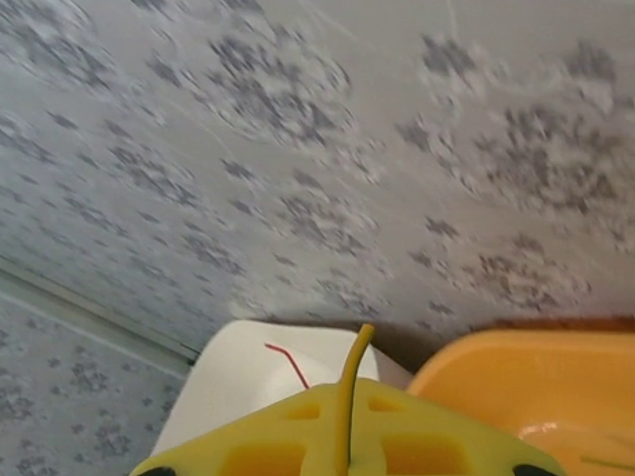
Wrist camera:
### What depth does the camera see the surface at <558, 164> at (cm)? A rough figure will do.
About 15 centimetres.

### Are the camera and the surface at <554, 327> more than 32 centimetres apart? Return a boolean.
False

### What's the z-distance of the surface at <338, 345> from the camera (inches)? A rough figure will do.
About 14 inches.

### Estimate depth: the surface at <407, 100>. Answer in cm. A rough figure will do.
About 15 centimetres.

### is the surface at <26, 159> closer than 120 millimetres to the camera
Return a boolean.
False

